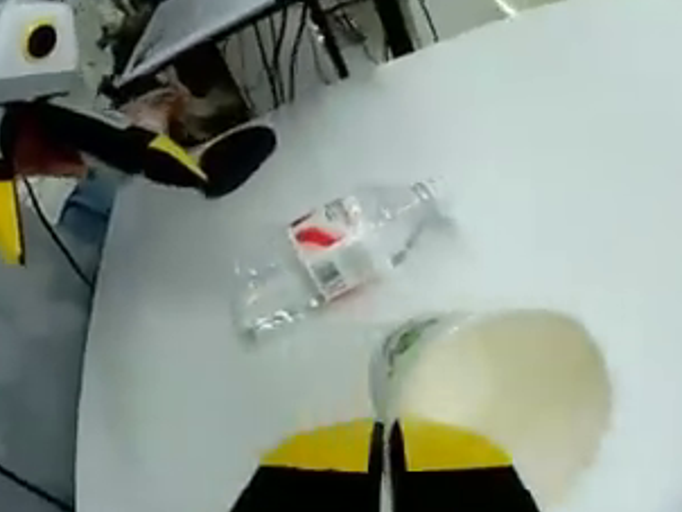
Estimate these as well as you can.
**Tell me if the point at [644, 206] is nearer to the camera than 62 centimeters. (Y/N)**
Y

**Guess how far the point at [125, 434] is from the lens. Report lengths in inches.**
12.8 inches

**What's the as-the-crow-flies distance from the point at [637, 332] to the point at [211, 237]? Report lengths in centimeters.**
36.6 centimeters

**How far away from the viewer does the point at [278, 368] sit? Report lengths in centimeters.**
32.2 centimeters

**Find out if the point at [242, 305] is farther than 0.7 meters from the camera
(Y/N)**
N

